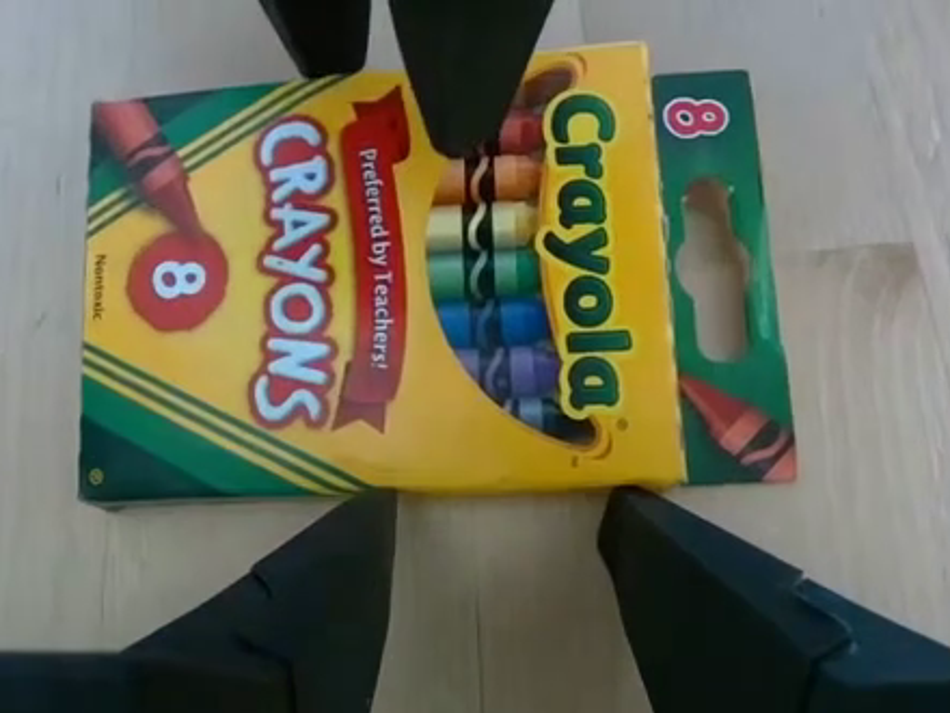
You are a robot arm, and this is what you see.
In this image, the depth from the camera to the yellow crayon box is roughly 0.105m.
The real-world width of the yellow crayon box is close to 0.091m.
